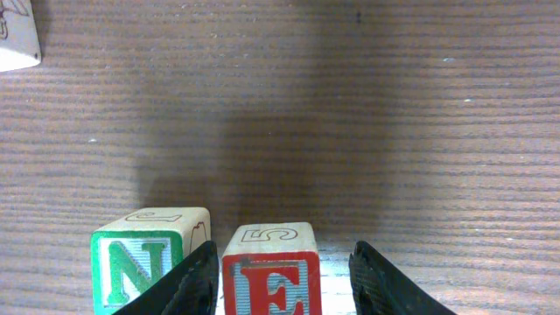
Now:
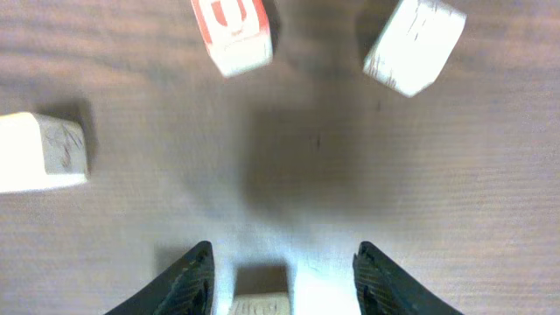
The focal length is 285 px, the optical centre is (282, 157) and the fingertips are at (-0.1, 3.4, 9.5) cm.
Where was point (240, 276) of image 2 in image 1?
[245, 208]
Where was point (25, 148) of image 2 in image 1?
out of view
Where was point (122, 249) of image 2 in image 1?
[93, 161]
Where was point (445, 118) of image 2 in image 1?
out of view
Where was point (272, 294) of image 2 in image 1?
[291, 222]
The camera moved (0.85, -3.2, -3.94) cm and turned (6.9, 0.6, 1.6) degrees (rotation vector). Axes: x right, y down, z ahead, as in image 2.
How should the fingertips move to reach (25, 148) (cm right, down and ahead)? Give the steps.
Match in image 1: out of view, so can't triangulate
Estimated depth ≈ 12.6 cm
Right of the camera = (x - centre x) · depth / focal length = (25 - 282) · 12.6 / 285 = -11.4 cm
Down from the camera = (y - centre y) · depth / focal length = (148 - 157) · 12.6 / 285 = -0.4 cm
Offset = (right, down, depth) - fingertips = (-11.4, -0.4, 12.6) - (-0.1, 3.4, 9.5) = (-11.3, -3.8, 3.1) cm
Between the fingers? no
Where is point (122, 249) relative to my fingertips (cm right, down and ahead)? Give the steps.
Match in image 1: (93, 161)
Lens distortion: small
Without the rotation = (93, 161) rotated by (-6.9, -0.6, -1.6) degrees = (87, 201)
Parallax in y = 201 - 249 = -48 px
Pixels from centre = 201 - 157 = 44 px
Depth = (focal length · move down - pixels from centre · move ahead) / parallax = (285 · (-3.2) - 44 · (-3.94)) / (-48) = (-912 - (-173.36)) / (-48) = -738.64 / (-48) = 15.4 cm
Right of the camera ≈ -8.8 cm
Down from the camera ≈ 5.0 cm
Offset = (right, down, depth) - fingertips = (-8.8, 5.0, 15.4) - (-0.1, 3.4, 9.5) = (-8.7, 1.6, 5.9) cm
Between the fingers? no
